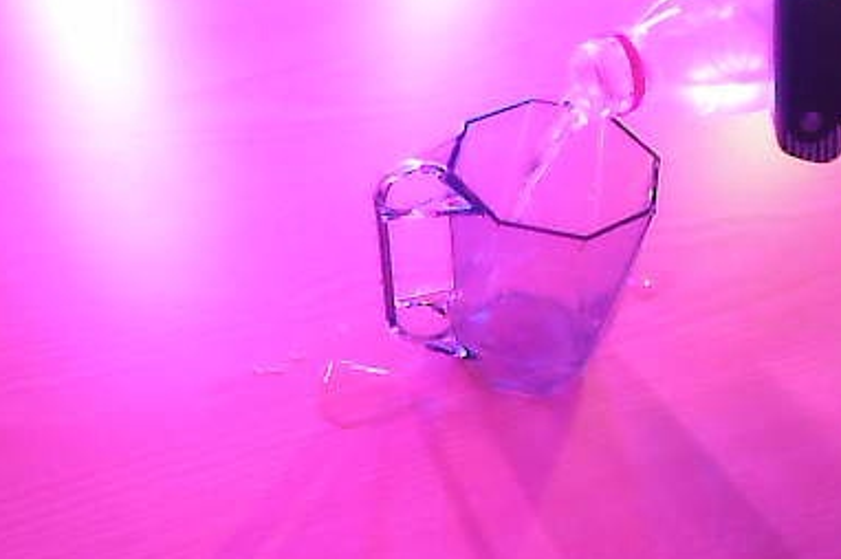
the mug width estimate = 9.9 centimetres
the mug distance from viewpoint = 35.5 centimetres
